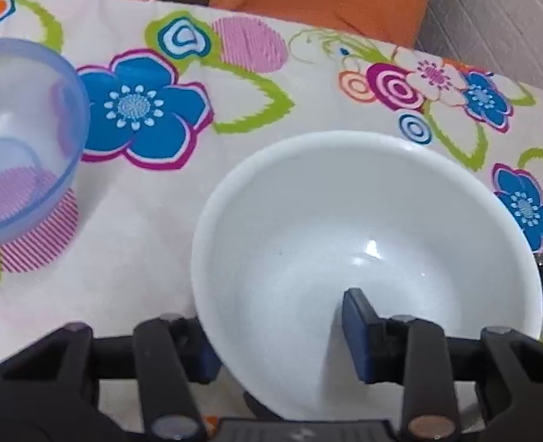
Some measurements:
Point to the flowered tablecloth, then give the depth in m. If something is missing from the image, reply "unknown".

186,213, 0.205 meters

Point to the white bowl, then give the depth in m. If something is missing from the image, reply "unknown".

365,255, 0.165 meters

